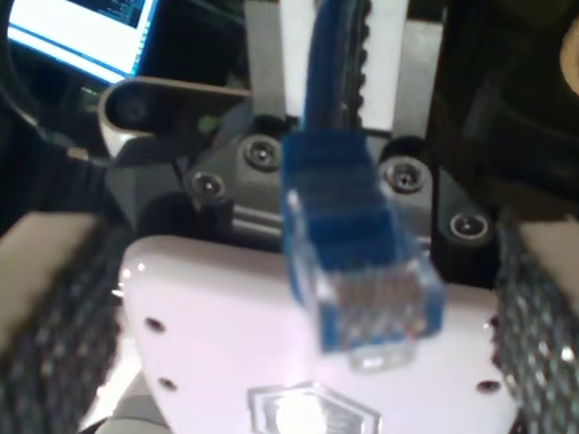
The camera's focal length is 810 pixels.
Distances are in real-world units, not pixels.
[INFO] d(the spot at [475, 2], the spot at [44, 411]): 268.4 cm.
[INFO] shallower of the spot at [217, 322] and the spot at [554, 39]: The spot at [217, 322].
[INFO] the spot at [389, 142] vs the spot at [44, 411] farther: The spot at [389, 142].
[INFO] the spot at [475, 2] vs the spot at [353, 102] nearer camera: The spot at [353, 102].
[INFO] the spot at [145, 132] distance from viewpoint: 23.5 cm.
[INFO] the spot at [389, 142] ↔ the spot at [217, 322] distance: 6.6 cm.
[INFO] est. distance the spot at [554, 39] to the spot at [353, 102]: 257.4 cm.
